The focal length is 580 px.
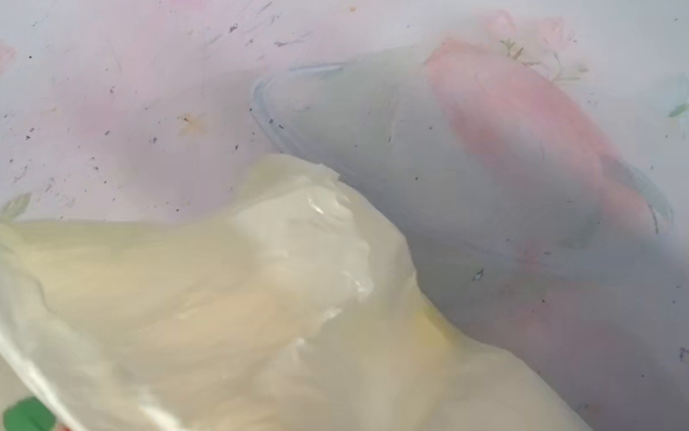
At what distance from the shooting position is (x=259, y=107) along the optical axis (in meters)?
0.410

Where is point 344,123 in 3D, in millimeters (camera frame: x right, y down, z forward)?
(0, -58, 397)

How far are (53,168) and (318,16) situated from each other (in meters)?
0.221

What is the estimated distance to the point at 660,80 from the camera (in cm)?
38.8

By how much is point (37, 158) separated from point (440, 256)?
11.49 inches

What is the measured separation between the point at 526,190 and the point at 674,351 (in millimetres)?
111

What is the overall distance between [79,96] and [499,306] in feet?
1.086

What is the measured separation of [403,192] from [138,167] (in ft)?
0.601

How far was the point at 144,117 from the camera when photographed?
416 mm

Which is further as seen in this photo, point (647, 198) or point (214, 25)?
point (214, 25)

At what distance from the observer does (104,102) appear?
426mm

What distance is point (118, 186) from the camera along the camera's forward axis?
1.290 ft

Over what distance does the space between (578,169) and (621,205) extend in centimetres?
3.1

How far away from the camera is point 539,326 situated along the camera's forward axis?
0.328 meters

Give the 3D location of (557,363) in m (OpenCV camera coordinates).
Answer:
(0.112, 0.073, 0.319)

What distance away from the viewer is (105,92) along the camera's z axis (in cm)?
43.0

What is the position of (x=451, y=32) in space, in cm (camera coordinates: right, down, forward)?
(7.6, -12.4, 42.2)

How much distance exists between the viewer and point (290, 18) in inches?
17.44

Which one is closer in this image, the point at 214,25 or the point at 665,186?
the point at 665,186

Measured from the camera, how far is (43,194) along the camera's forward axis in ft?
1.300
